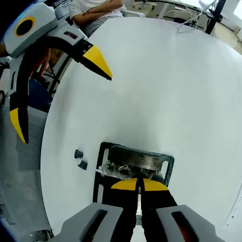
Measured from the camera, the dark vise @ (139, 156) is 5.3 inches away.
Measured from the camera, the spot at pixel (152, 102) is 7.8 inches away.
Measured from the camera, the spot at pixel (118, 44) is 10.0 inches away.
